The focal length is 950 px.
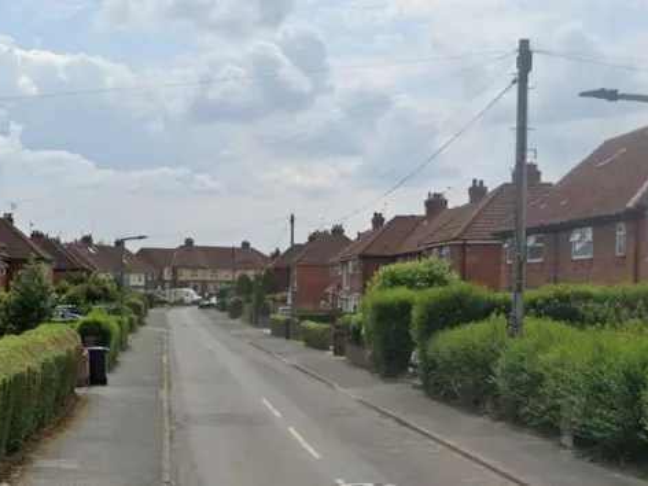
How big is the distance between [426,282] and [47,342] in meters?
17.7

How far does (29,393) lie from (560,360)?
27.9ft

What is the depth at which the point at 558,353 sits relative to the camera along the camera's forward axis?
52.6 ft

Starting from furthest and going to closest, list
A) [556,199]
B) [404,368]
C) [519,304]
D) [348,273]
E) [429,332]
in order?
[348,273] > [556,199] > [404,368] > [429,332] > [519,304]

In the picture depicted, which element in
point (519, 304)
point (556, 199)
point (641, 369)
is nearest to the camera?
point (641, 369)

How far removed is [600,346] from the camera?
47.6 feet

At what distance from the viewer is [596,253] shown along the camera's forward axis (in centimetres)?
3018

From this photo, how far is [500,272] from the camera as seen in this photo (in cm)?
4462

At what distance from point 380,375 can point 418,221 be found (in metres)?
37.2

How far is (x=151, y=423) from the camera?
61.6ft

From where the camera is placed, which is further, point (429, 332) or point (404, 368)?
point (404, 368)

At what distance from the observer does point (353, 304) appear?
6755 cm

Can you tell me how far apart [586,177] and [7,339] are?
24.9 m

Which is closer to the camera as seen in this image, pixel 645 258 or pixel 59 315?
pixel 645 258

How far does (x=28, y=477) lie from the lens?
40.2 feet

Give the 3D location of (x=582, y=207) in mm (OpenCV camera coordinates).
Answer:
(8611, -1165, 31810)

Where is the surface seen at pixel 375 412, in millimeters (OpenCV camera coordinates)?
(1192, 3927, 22055)

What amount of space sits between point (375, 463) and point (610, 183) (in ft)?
65.3

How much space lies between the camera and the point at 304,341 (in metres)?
50.4

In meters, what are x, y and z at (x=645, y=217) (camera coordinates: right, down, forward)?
(9.10, -0.72, 27.05)

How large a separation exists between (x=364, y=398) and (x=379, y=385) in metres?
3.44

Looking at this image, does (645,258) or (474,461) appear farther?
(645,258)

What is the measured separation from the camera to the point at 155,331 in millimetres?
61819
